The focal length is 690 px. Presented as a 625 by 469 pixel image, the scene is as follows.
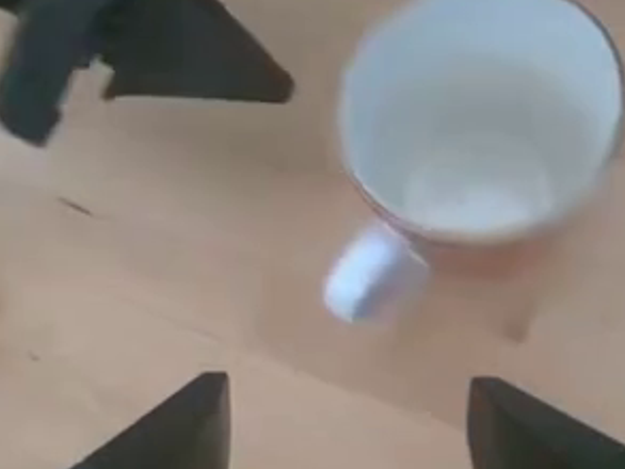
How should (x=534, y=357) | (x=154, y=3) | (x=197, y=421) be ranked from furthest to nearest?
(x=534, y=357) → (x=154, y=3) → (x=197, y=421)

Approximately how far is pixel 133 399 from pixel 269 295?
9.3 cm

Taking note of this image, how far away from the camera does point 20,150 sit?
0.42m

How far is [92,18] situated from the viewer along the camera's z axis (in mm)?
218

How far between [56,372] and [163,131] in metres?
0.15

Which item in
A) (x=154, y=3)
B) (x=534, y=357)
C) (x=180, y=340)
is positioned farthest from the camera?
(x=180, y=340)

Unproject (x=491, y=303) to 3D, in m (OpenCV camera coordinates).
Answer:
(0.085, 0.033, 0.331)

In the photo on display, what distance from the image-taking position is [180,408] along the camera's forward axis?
0.273 feet

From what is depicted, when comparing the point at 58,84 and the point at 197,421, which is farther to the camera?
the point at 58,84

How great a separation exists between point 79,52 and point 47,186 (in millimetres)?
207

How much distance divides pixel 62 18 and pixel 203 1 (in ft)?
0.29

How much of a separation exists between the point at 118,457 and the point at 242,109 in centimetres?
33.4

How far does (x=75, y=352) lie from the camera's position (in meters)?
0.38

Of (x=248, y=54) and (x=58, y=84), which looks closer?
(x=58, y=84)

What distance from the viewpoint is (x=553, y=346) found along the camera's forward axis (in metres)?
0.32

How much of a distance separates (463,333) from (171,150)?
19.1 centimetres

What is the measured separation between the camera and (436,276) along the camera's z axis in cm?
34.0

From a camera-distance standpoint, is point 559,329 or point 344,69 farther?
point 344,69

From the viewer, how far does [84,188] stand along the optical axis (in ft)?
1.32

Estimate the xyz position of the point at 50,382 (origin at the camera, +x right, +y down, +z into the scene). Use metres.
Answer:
(-0.146, 0.083, 0.376)

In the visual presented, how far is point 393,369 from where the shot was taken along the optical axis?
0.33 metres

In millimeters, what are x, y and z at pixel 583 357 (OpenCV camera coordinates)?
(124, 56, 315)

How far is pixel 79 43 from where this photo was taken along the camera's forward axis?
218 mm
